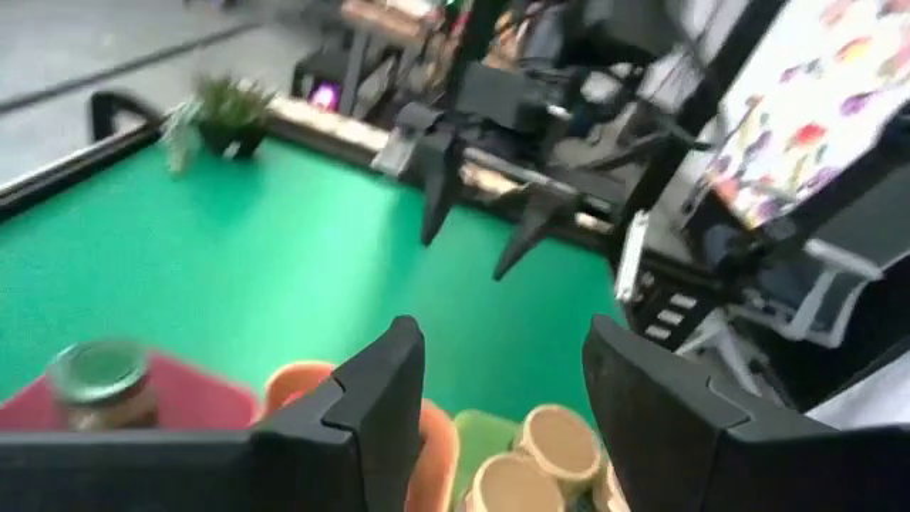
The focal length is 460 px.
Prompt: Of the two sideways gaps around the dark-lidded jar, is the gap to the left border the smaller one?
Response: Yes.

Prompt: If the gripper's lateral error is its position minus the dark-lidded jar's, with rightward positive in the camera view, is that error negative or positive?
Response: Positive.

